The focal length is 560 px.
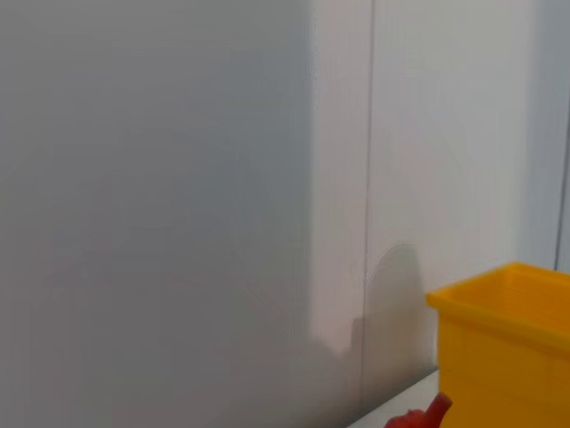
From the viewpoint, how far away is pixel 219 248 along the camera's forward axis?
0.39 meters

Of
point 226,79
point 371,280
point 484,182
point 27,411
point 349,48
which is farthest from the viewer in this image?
point 484,182

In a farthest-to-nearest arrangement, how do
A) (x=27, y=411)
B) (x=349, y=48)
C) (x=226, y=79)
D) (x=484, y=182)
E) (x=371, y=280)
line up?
(x=484, y=182), (x=371, y=280), (x=349, y=48), (x=226, y=79), (x=27, y=411)

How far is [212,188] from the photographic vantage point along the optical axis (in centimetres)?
37.4

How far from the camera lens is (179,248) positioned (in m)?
0.36

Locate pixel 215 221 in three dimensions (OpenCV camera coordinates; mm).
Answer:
(-47, 5, 381)

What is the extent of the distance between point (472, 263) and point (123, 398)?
16.47 inches

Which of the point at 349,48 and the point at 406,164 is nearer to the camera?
the point at 349,48

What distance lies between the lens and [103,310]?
0.34m

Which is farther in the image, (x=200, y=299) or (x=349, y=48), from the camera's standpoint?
(x=349, y=48)

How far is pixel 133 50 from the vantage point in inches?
12.72

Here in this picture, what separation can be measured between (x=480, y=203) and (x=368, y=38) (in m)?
0.26

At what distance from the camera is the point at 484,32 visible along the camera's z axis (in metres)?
0.57

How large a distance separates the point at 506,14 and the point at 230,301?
432 mm

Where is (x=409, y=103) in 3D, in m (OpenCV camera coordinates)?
(0.112, -0.099, 0.506)

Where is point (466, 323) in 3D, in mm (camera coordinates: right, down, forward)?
(135, 82, 424)

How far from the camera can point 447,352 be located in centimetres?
44.2

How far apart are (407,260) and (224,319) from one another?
218 millimetres

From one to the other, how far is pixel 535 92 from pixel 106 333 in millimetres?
557

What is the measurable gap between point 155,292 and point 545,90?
0.55 meters

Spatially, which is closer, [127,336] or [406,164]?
[127,336]

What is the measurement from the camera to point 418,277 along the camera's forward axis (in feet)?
1.83

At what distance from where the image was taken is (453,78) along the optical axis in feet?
1.79
